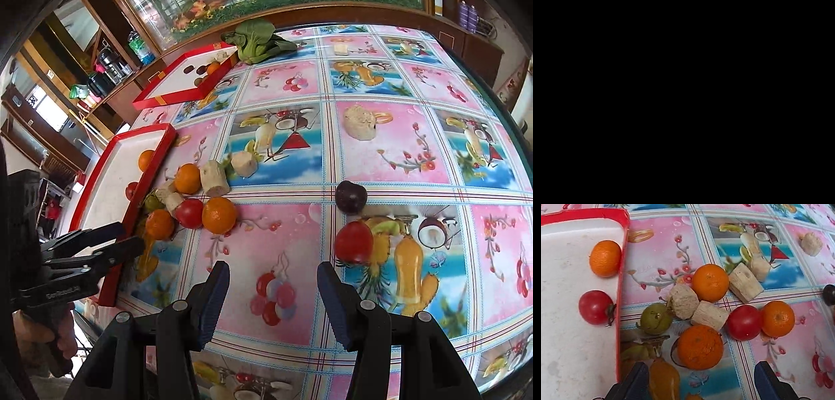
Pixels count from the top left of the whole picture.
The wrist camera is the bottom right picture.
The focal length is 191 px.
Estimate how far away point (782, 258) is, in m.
0.245
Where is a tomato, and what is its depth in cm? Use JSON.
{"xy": [596, 307], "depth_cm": 13.5}
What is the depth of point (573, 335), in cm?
14.2
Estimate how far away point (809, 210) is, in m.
0.358
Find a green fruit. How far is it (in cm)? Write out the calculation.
Location: (656, 318)
Opposite edges: (644, 332), (666, 306)
Size in the image = sqrt((666 - 644)**2 + (332 - 306)**2) = 34 px
Physical size ~ 2.8 cm
Depth = focal length * physical size / size in the image = 191 * 2.8 / 34 = 15.7 cm
